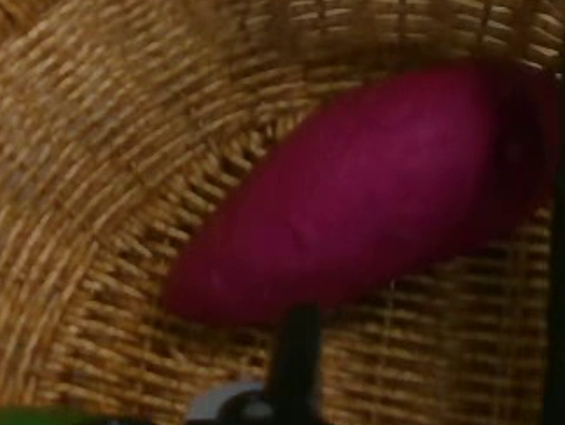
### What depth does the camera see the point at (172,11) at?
268 mm

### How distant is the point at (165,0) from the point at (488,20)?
81 mm

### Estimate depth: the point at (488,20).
255 mm

